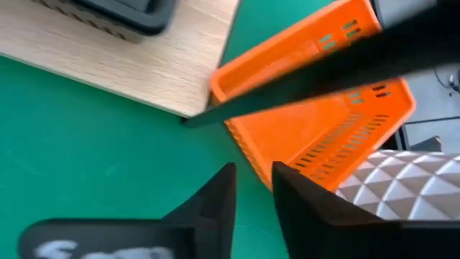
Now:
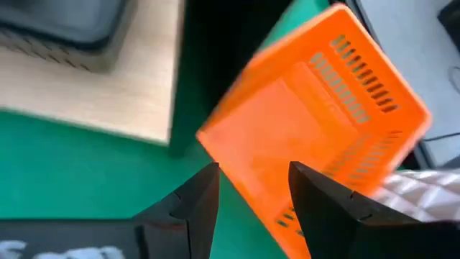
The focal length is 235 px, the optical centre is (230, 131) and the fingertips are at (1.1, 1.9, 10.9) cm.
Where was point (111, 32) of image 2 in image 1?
[167, 18]
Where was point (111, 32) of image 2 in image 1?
[167, 18]
